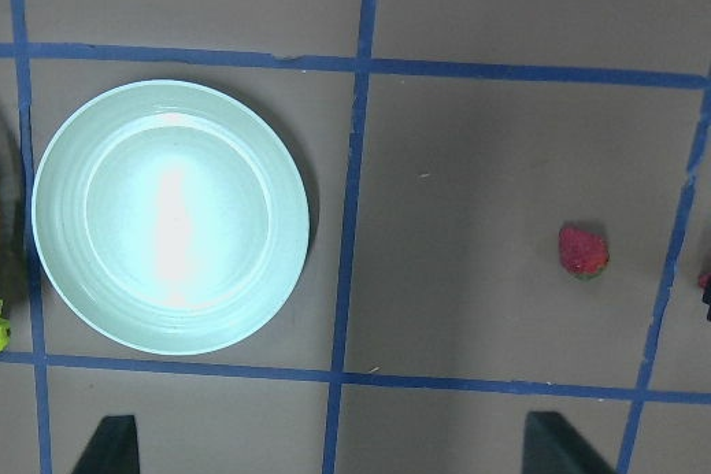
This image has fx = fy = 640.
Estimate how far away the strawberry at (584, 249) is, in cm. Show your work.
Actual span ≈ 3.4 cm
Edges: (584, 230), (584, 278)
Span in pixels = 278 - 230 = 48 px
Distance from the camera = focal length * actual span / span in pixels = 640 * 3.4 / 48 = 45.3 cm
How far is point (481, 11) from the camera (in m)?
0.429
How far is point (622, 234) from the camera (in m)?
0.470
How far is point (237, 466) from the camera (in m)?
0.539
